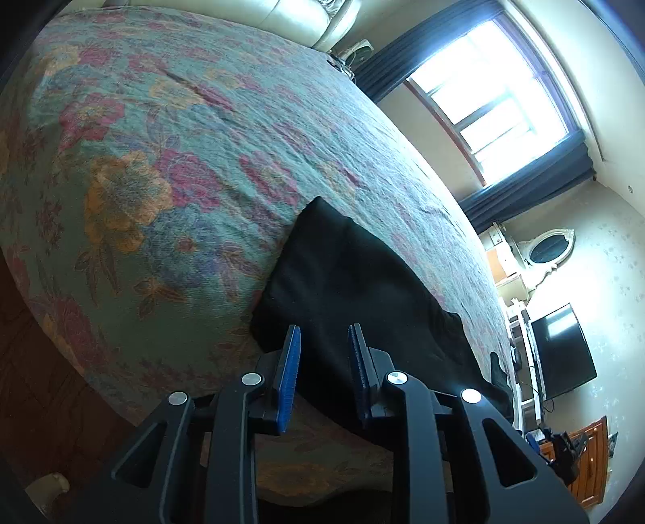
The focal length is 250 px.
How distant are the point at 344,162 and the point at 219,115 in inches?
8.27

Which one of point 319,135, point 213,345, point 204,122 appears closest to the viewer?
point 213,345

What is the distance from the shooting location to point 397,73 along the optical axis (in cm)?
189.8

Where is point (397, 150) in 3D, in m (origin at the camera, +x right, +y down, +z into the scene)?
(0.257, -0.425, 0.764)

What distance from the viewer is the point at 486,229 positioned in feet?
8.762

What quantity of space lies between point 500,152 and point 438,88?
112.3 centimetres

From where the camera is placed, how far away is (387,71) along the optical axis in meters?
1.913

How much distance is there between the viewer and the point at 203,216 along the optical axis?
14.8cm

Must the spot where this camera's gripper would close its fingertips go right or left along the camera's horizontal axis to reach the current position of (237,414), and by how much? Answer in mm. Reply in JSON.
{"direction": "left", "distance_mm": 24}

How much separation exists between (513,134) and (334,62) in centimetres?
249.7

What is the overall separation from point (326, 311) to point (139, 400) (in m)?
0.136

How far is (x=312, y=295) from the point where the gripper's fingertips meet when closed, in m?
0.049

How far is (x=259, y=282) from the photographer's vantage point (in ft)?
0.519

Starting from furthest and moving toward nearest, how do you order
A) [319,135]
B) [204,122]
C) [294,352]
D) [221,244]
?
[319,135] > [204,122] > [221,244] > [294,352]

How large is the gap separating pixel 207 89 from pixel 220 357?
0.286 meters

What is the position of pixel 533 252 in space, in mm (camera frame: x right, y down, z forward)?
(2532, -222, 2161)

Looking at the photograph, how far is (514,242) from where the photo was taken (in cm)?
238.0

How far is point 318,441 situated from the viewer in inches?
5.24

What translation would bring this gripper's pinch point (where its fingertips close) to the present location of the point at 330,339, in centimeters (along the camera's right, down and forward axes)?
(0.5, 1.1, 3.3)

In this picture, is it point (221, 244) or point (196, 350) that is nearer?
point (196, 350)

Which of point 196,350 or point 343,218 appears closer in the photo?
point 196,350

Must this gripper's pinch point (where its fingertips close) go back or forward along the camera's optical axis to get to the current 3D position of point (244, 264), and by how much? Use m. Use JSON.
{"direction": "forward", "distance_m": 0.025}

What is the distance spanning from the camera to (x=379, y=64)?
1882 millimetres

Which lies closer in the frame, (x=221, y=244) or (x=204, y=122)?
(x=221, y=244)

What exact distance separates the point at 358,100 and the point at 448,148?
222.4 cm

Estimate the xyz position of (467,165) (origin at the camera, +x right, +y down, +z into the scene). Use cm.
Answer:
(176.3, -130.6, 245.1)

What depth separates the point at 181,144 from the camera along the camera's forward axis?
156 mm
